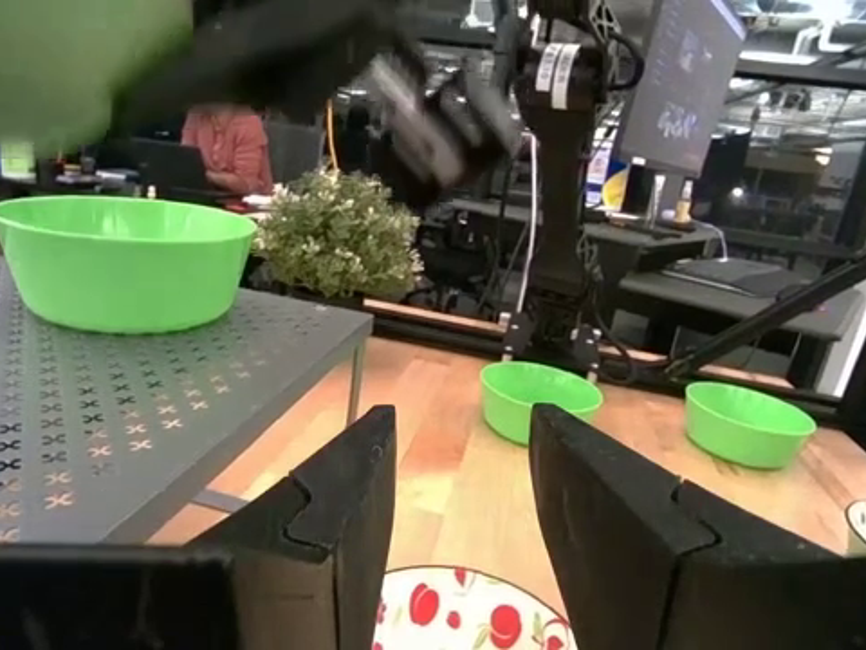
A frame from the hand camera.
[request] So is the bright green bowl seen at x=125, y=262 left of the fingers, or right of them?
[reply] Left!
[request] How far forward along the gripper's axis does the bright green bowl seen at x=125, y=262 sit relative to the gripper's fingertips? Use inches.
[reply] It's 6.6 in.
